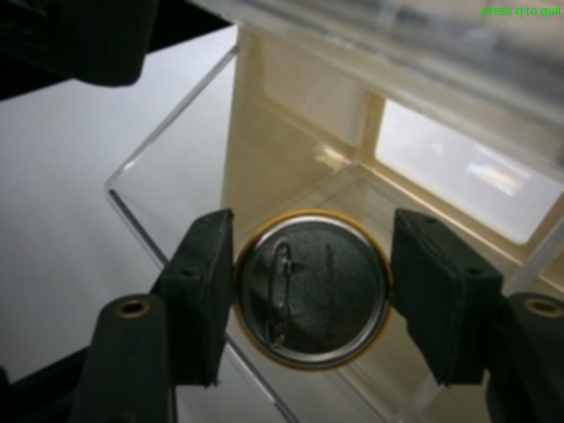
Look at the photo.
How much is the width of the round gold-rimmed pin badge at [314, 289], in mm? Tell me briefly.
34 millimetres or so.
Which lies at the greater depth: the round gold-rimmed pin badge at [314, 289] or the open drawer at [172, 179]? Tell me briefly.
Looks like the open drawer.
